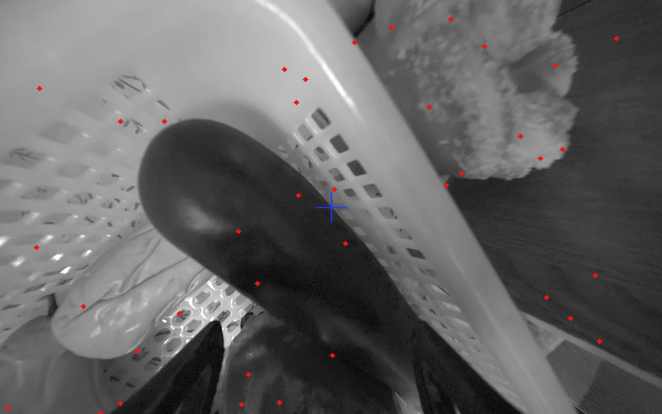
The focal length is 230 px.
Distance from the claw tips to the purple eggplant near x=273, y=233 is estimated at 45 mm.
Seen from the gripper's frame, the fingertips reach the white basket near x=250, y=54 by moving 21 mm left, 94 mm up and 29 mm forward.
